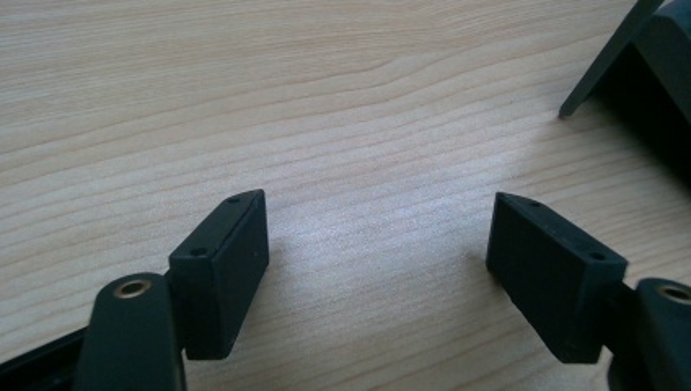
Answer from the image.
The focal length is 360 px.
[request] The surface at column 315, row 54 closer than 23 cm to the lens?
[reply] Yes
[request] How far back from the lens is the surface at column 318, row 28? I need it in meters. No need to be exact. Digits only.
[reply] 0.16
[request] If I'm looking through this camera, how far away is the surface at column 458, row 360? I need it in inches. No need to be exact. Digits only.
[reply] 4
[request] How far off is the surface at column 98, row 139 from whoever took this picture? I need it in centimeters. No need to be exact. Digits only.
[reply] 13
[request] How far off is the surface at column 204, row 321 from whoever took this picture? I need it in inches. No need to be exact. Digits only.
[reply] 3
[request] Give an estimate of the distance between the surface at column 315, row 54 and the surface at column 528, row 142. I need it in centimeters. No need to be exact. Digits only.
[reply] 10
